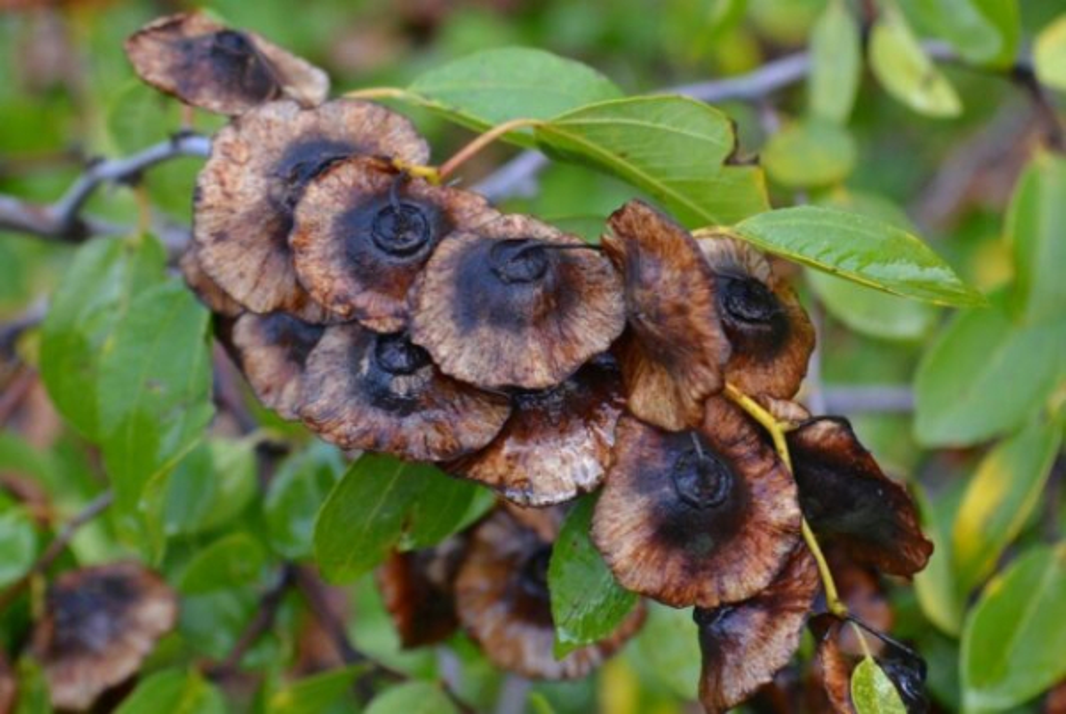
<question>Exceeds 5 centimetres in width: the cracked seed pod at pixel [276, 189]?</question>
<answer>no</answer>
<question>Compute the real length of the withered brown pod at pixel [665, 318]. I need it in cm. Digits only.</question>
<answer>2.6</answer>
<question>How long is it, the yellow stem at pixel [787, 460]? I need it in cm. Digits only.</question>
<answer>3.1</answer>
